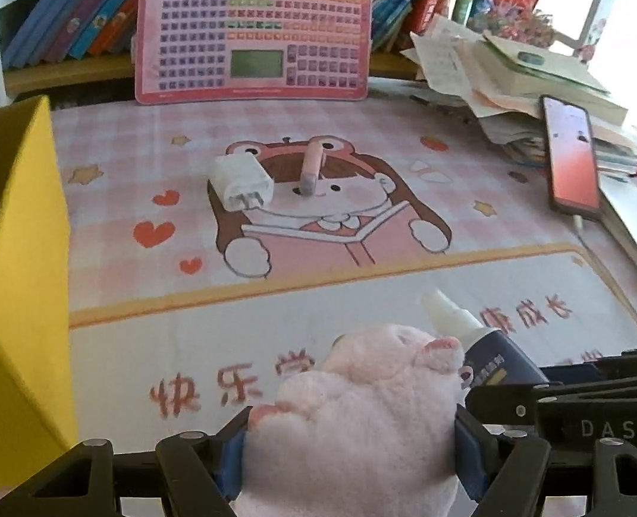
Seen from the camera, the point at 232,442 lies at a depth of 10.6 centimetres.
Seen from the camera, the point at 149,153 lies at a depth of 42.7 centimetres.
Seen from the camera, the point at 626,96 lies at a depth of 106.8 centimetres.
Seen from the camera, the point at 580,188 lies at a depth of 45.2 centimetres.
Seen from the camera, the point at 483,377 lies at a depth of 19.9 centimetres.
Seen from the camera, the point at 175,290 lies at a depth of 29.7 centimetres.
